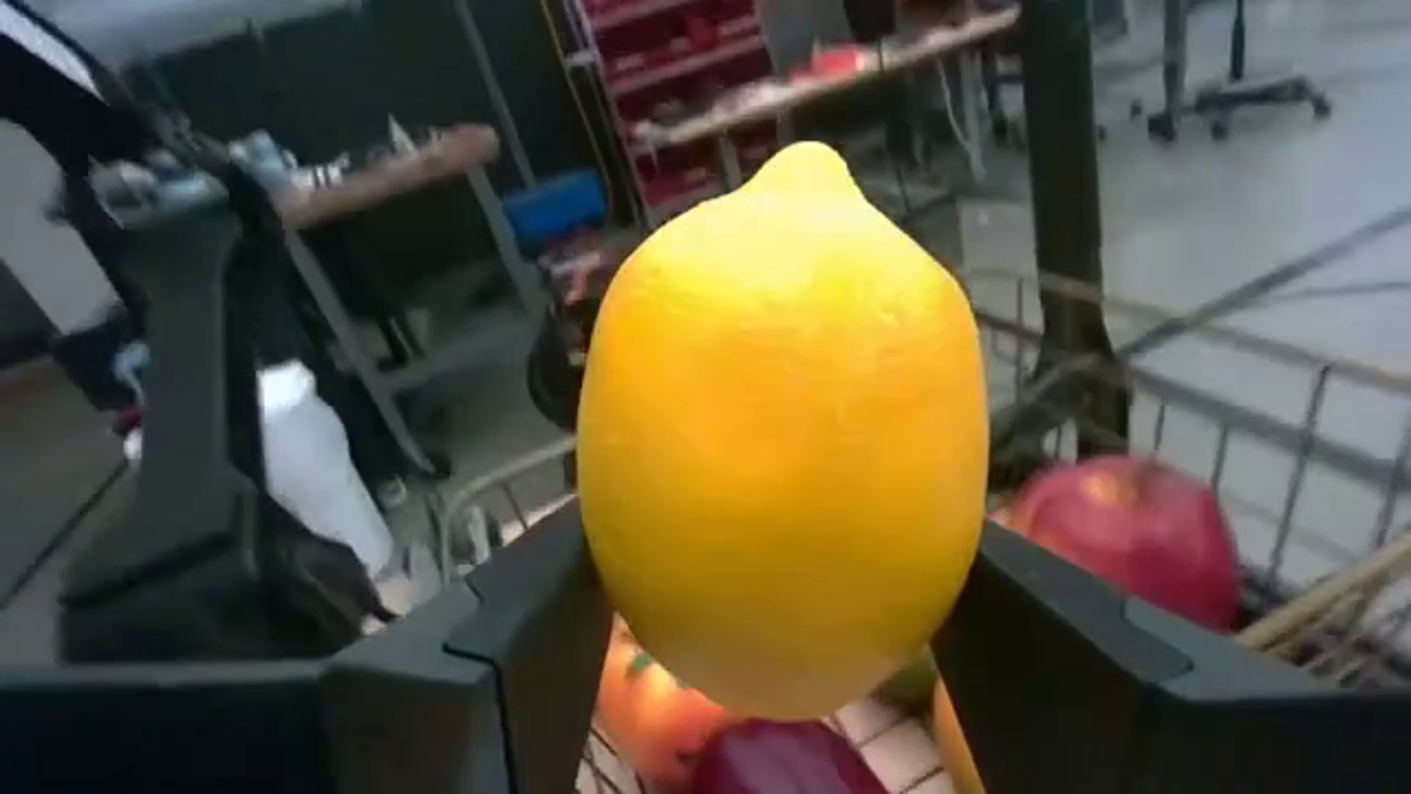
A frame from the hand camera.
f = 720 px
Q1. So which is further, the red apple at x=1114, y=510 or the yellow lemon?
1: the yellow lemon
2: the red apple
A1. 2: the red apple

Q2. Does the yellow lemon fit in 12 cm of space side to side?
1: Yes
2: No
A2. 1: Yes

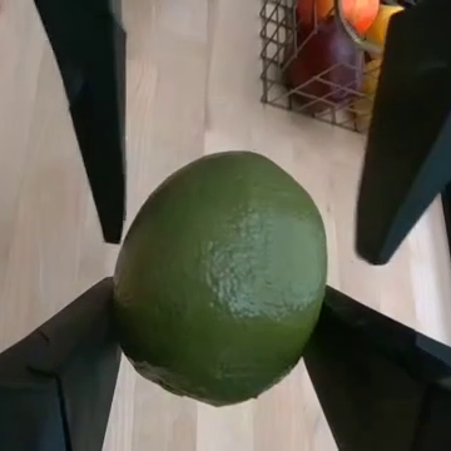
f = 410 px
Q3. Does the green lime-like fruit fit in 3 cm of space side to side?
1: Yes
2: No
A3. 2: No

